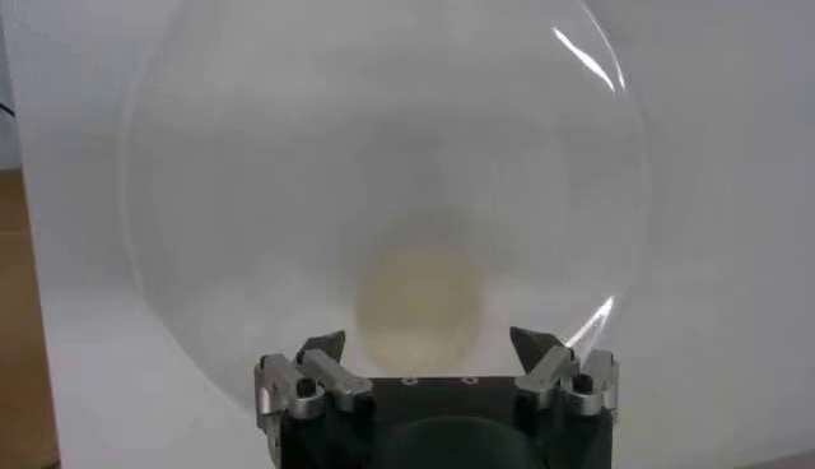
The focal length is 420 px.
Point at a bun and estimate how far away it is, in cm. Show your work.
Position in the image: (422, 305)
Edges: (354, 310), (480, 310)
Span in the image = 480 - 354 = 126 px
True span ≈ 8.4 cm
Distance from the camera = focal length · true span / span in the image = 420 · 8.4 / 126 = 28.0 cm
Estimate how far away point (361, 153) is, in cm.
25.5
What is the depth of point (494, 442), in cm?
12.6
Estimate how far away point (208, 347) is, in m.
0.24
